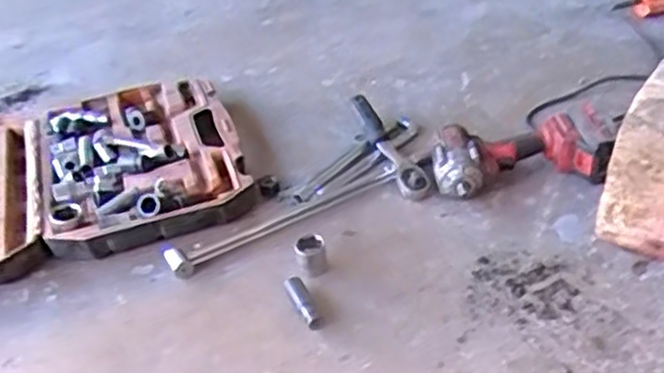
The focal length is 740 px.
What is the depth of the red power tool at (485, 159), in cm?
106.9
